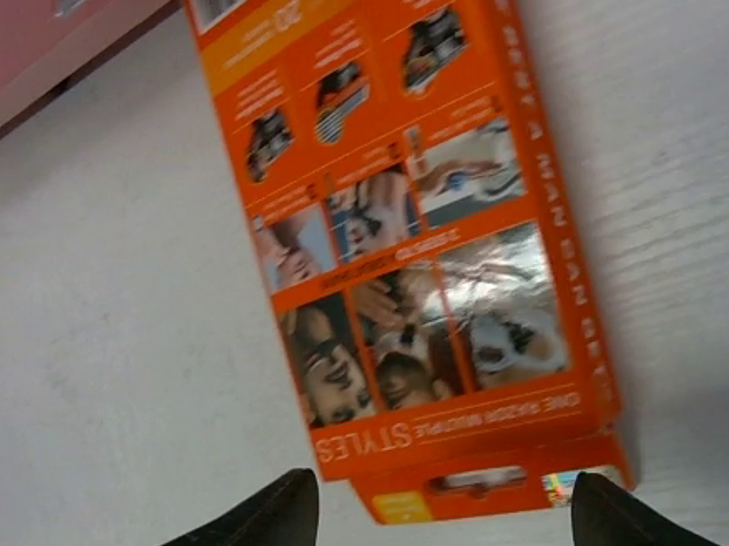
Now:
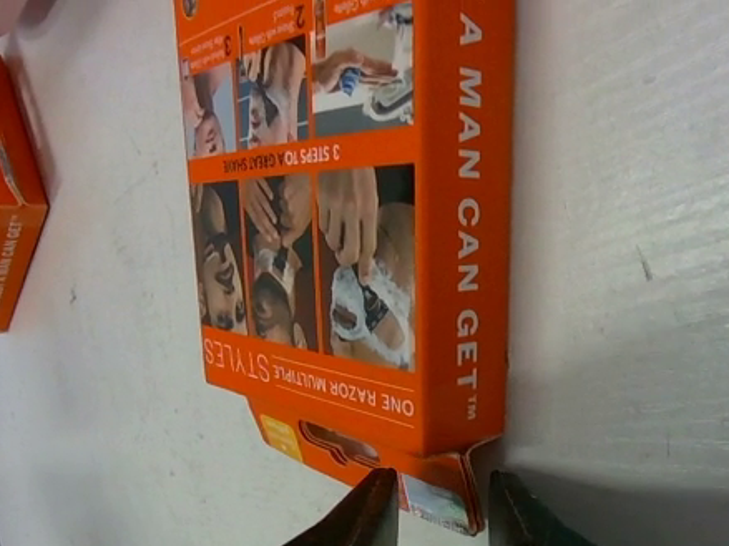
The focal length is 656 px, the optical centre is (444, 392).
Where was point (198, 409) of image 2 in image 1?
[160, 517]
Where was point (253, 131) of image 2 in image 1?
moved
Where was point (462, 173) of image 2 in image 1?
moved
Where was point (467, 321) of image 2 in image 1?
moved
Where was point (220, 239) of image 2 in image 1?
moved
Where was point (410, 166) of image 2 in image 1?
moved
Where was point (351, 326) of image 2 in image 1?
moved
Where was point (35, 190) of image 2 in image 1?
out of view
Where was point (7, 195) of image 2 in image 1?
out of view
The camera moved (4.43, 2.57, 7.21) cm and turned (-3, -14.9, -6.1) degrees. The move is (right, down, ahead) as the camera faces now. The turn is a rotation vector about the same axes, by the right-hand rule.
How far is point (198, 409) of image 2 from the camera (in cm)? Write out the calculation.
In image 1: (160, 517)
Lens distortion: small
With the camera's turn undone = (160, 517) rotated by (3, 14.9, 6.1) degrees = (338, 454)
Parallax in x = 338 - 198 = 140 px
Pixels from centre = 338 - 444 = -106 px
Depth = (focal length * move right - pixels from centre * move ahead) / parallax = (656 * 4.43 - (-106) * 7.21) / 140 = (2906.08 - (-764.26)) / 140 = 3670.34 / 140 = 26.2 cm
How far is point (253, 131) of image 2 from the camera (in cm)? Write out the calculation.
In image 1: it moved, so can't triangulate
Depth by eye ~ 15.4 cm
